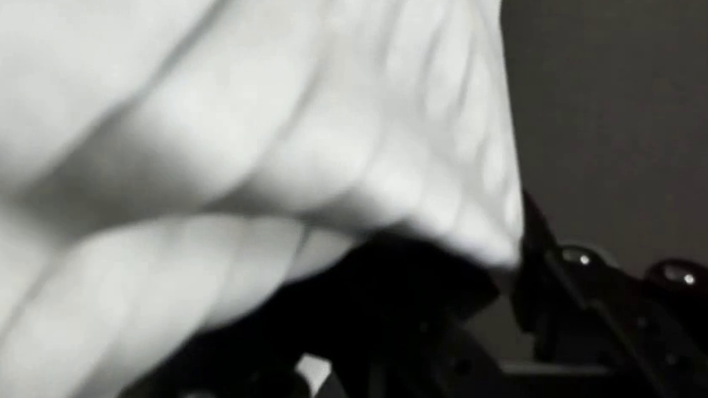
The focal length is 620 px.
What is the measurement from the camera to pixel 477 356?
9.1 centimetres

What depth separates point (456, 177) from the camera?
0.364 feet

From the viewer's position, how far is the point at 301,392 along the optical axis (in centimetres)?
9.6

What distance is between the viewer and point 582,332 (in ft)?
0.367

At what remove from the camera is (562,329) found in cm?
12.3

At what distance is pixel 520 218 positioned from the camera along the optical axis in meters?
0.135

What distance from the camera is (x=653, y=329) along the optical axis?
0.317 feet

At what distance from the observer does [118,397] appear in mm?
88
